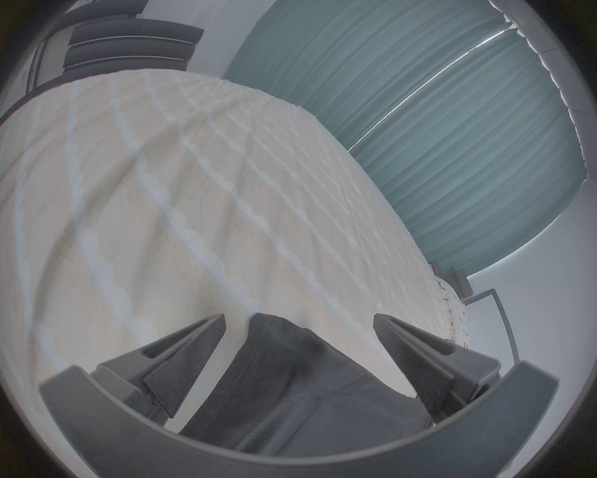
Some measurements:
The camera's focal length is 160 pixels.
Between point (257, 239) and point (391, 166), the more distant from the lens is point (391, 166).
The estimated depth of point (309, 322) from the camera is 166 mm.
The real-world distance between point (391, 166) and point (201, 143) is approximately 1353 mm.
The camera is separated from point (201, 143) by 191 mm.
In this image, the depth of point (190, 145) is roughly 176 mm.
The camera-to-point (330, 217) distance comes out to 312 mm.
